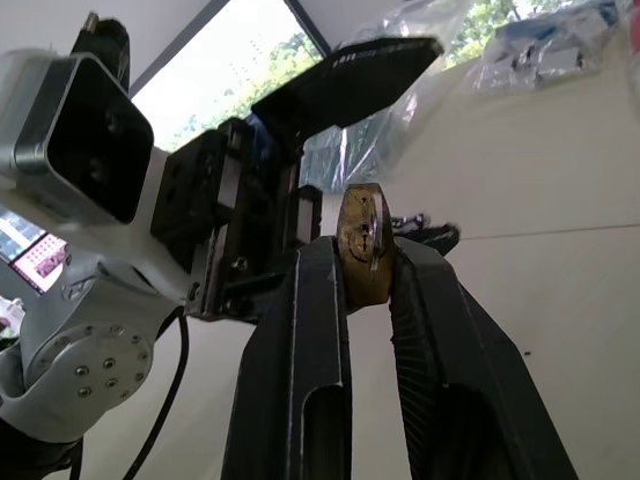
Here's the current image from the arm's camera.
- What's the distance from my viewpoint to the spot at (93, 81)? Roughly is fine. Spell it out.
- five inches
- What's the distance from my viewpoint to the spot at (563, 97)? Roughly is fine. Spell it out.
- fifteen inches
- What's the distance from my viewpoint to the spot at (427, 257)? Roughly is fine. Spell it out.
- three inches
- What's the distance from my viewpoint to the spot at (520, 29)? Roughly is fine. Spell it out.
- eighteen inches
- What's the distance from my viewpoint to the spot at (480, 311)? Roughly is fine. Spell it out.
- three inches
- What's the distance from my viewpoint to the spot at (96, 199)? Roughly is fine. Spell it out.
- five inches
